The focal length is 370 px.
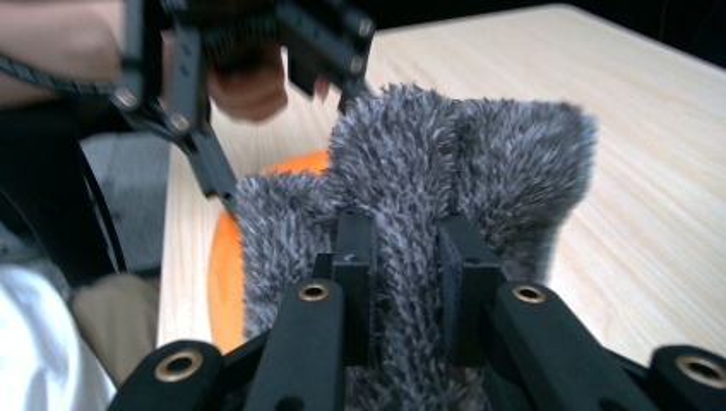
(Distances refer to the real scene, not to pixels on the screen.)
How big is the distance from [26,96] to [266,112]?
0.247 meters

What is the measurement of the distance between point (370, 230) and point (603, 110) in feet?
1.283

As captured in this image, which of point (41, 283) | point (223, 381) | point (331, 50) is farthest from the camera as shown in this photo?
point (41, 283)

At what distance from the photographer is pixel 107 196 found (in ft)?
4.359

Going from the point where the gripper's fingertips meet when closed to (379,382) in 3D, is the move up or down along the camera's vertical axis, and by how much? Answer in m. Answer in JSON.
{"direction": "down", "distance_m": 0.032}

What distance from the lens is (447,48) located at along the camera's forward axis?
1.613ft

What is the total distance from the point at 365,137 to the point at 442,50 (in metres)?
0.461

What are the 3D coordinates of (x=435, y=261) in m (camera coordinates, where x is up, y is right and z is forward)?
(-0.012, 0.017, 0.084)

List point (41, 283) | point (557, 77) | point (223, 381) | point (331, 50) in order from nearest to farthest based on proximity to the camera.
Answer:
point (223, 381) < point (331, 50) < point (41, 283) < point (557, 77)

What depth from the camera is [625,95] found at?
392mm

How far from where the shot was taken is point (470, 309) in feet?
0.241

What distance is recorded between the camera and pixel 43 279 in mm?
327

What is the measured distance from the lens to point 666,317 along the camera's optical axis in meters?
0.213

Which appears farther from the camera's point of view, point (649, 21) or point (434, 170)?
point (649, 21)

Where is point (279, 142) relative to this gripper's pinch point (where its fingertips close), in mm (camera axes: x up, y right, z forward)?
(69, -87, 240)

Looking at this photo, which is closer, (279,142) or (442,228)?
(442,228)

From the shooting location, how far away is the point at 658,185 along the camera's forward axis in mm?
291

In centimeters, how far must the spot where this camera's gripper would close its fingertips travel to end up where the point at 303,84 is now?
11.2

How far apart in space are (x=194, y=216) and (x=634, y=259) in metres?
0.312

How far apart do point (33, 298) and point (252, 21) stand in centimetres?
30.8

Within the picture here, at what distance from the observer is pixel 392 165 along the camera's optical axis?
82mm

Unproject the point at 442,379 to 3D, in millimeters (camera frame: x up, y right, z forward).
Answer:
(-39, 18, 84)

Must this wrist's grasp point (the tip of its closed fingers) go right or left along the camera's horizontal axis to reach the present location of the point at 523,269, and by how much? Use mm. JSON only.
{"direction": "right", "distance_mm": 35}

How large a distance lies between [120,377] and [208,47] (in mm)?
263

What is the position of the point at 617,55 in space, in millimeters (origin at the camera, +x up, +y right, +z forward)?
(189, 319, 460)

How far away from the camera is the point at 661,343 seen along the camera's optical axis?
20.2cm
